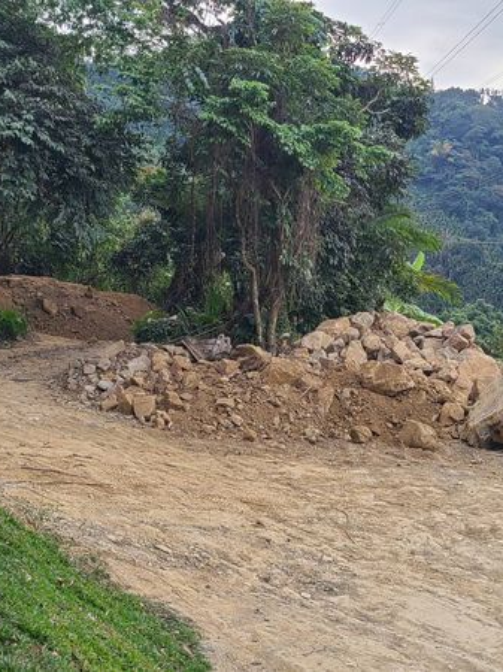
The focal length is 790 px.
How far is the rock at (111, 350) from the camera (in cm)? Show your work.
Opposite edges: (100, 357), (125, 341)
Real size ≈ 41.4 cm
Size in the image = √((125 - 100)² + (357 - 341)²) = 30 px
Distance = focal length × real size / size in the image = 790 × 41.4 / 30 = 1090.2 cm
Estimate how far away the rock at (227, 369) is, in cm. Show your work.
Opposite edges: (215, 367), (240, 367)
Real size ≈ 32.8 cm
Size in the image = 240 - 215 = 25 px
Distance = focal length × real size / size in the image = 790 × 32.8 / 25 = 1036.5 cm
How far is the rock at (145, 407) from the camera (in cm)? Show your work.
Opposite edges: (143, 394), (143, 421)
Real size ≈ 33.4 cm
Size in the image = 421 - 394 = 27 px
Distance = focal length × real size / size in the image = 790 × 33.4 / 27 = 977.3 cm
